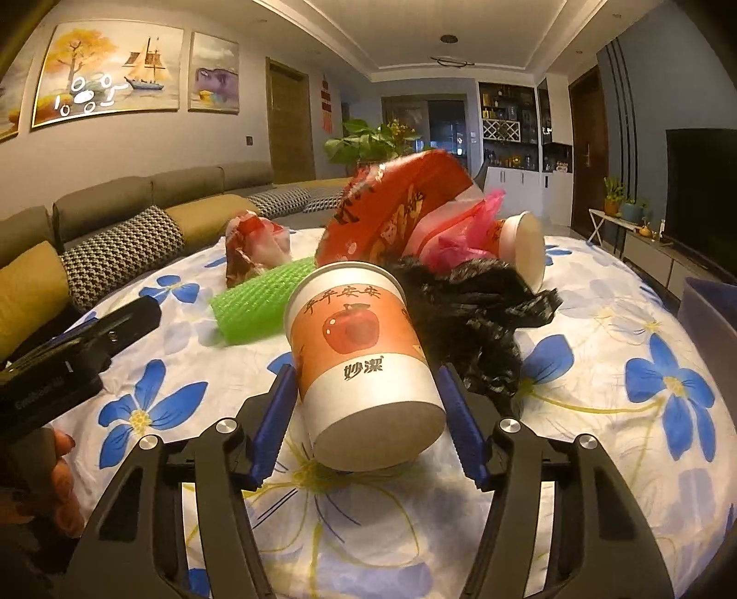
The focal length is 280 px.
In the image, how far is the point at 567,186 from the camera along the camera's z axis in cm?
324.3

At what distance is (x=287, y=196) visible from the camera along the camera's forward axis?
6.600 feet

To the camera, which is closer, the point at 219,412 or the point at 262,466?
the point at 262,466

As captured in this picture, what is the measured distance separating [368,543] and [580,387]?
0.428 ft

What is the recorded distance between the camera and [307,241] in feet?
1.489

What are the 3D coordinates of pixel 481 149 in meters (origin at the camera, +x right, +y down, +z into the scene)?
(1.853, -2.544, 3.975)

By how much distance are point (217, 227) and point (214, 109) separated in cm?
121.3

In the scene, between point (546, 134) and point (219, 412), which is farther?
point (546, 134)

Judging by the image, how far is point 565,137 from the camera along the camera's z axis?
289.1cm

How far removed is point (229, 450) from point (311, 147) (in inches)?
150.31

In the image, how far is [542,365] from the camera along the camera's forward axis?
144 mm

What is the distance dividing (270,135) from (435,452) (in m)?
3.157

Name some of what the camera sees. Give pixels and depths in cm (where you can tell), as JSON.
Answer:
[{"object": "pink bag", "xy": [460, 235], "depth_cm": 20.7}, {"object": "crumpled black bag", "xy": [474, 318], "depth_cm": 13.9}, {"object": "green foam net", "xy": [258, 304]}, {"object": "paper cup", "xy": [364, 364], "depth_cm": 9.6}, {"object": "red wrapper", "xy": [391, 212], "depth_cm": 19.2}, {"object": "crumpled red-and-white wrapper", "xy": [253, 249], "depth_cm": 28.0}]

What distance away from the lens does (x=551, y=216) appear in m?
3.608

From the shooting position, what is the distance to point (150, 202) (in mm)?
1224

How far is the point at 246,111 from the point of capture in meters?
2.002

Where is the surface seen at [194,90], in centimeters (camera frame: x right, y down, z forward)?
(-132.5, -160.4, 138.4)

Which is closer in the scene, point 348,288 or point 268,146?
point 348,288
